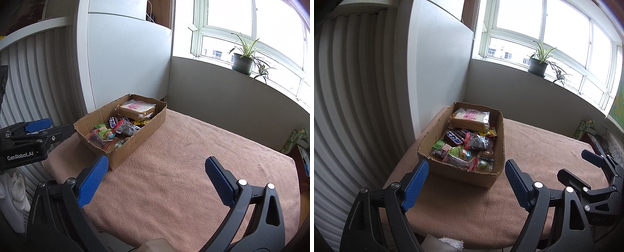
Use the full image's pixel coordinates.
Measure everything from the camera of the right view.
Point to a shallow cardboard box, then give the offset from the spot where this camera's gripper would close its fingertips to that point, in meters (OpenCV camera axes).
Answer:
(496, 136), offset (0.088, -0.013, 0.213)

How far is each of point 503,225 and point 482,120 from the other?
0.906 ft

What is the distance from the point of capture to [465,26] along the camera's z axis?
0.444 meters

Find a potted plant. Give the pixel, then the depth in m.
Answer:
(538, 64), 0.639 m

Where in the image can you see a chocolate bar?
(454,138)

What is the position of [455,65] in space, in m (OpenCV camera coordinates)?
(-0.054, -0.306, 0.515)

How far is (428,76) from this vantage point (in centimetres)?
32.1

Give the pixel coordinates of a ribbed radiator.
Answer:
(352, 97)

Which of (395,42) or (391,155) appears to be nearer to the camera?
(395,42)

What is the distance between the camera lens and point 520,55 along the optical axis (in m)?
1.243

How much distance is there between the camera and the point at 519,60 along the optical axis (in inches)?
50.69

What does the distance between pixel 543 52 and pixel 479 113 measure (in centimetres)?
74.8

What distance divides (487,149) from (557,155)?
0.949ft

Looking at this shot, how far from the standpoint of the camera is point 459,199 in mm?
207

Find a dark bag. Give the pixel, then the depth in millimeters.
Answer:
[478,143], 290 millimeters

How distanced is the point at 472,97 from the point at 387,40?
776 mm

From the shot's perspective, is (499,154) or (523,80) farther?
(523,80)

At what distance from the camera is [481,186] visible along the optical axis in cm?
23.3

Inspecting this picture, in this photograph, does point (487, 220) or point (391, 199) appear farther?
point (487, 220)

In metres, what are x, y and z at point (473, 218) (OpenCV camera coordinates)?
(0.013, 0.166, 0.176)

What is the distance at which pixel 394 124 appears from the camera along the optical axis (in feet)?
1.027

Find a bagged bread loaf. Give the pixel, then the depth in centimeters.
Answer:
(470, 118), 34.6 centimeters

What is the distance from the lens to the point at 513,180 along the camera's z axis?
0.281 ft
